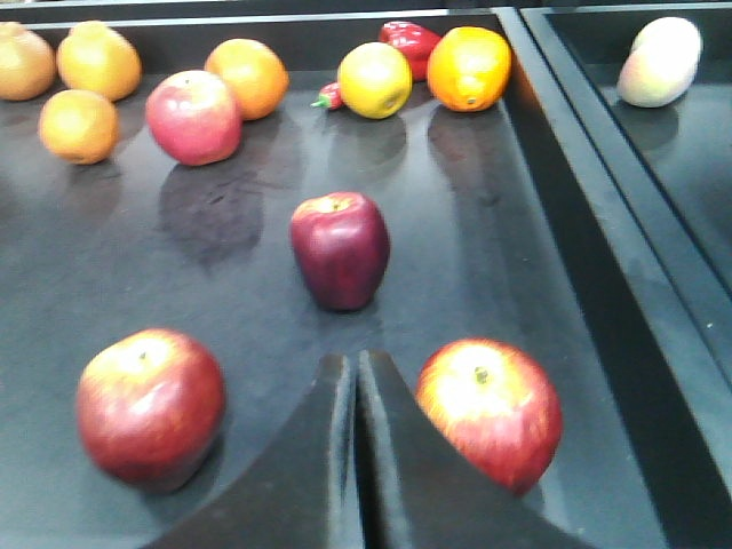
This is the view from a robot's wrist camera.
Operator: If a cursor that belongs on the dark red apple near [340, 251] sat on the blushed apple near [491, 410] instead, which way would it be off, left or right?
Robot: right
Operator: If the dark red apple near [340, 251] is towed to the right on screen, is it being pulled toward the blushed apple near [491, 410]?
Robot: yes
